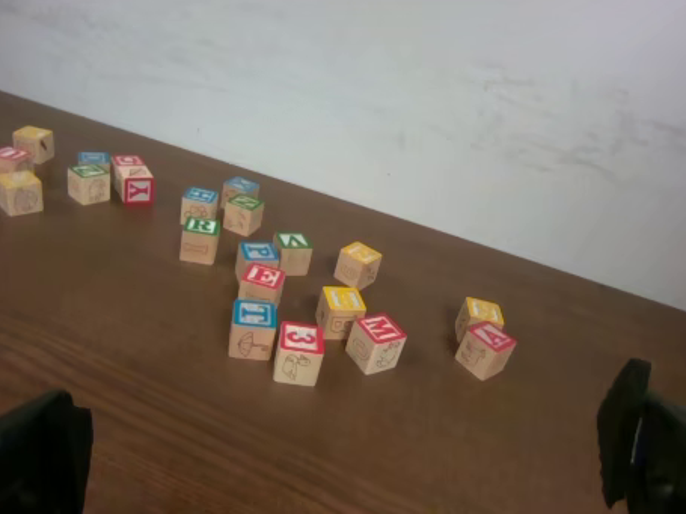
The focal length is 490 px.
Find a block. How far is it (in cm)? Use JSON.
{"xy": [300, 350], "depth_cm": 32.8}
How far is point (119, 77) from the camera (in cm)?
66.7
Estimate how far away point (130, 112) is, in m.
0.685
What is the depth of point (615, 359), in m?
0.457
